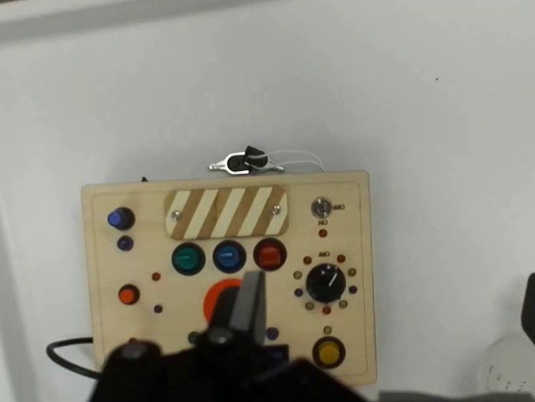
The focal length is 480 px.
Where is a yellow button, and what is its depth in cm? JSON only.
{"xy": [328, 352], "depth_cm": 32.5}
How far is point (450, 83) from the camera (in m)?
0.34
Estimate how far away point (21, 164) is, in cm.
35.1
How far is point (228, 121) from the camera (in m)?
0.35
